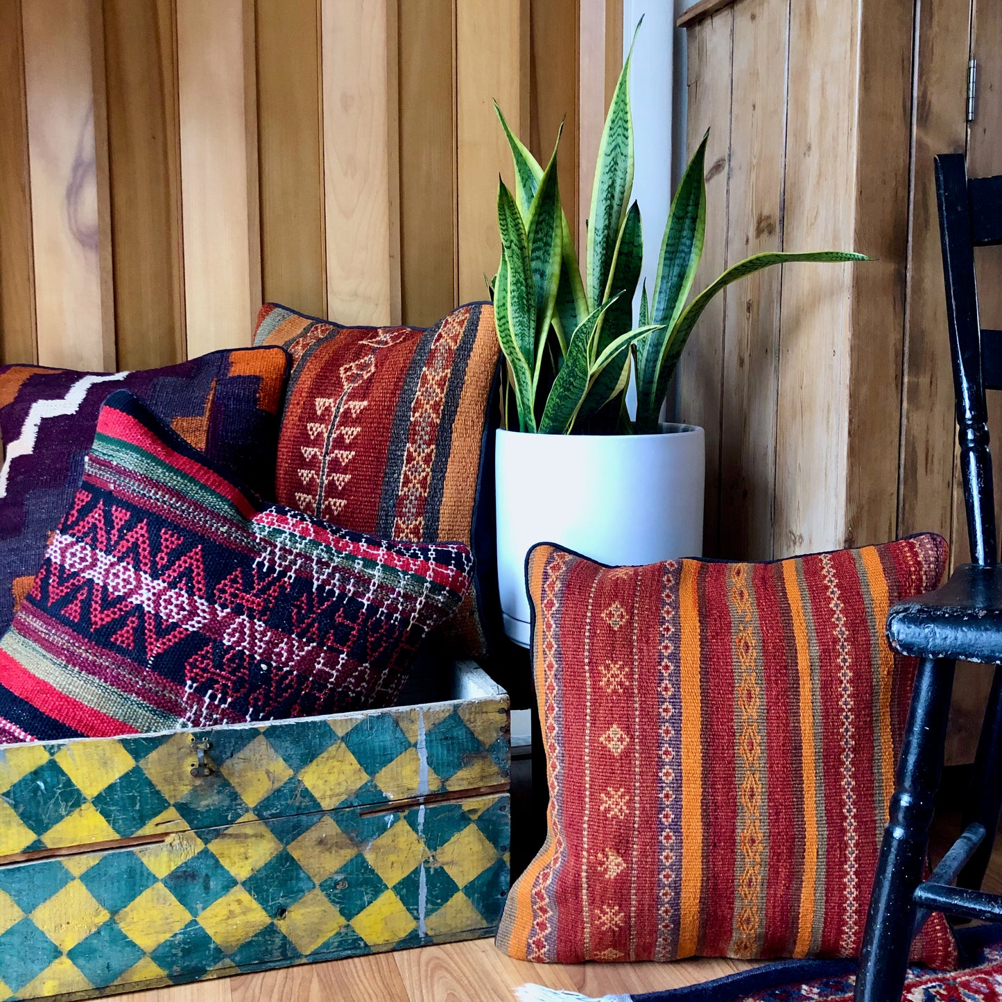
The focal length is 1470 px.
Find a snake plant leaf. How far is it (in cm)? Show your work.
Pixel: (672, 276)
Edges: (644, 426), (706, 133)
Size in the image = √((706 − 644)² + (426 − 133)²) = 299 px
Actual size ≈ 38.6 cm
Depth = focal length × actual size / size in the image = 1470 × 38.6 / 299 = 189.8 cm
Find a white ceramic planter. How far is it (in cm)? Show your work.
Pixel: (595, 501)
Edges: (497, 531), (704, 469)
Size in the image = √((704 − 497)² + (531 − 469)²) = 216 px
Actual size ≈ 26.5 cm
Depth = focal length × actual size / size in the image = 1470 × 26.5 / 216 = 180.3 cm
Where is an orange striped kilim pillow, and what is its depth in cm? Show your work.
Pixel: (715, 756)
Edges: (614, 960), (815, 555)
Size in the image = √((815 − 614)² + (960 − 555)²) = 452 px
Actual size ≈ 48.3 cm
Depth = focal length × actual size / size in the image = 1470 × 48.3 / 452 = 157.1 cm
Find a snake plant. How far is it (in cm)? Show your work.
Pixel: (597, 308)
Edges: (558, 434), (630, 46)
Size in the image = √((630 − 558)² + (434 − 46)²) = 395 px
Actual size ≈ 50.2 cm
Depth = focal length × actual size / size in the image = 1470 × 50.2 / 395 = 186.8 cm
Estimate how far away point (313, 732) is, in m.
1.602
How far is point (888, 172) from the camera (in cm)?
179.8
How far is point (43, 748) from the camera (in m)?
1.533
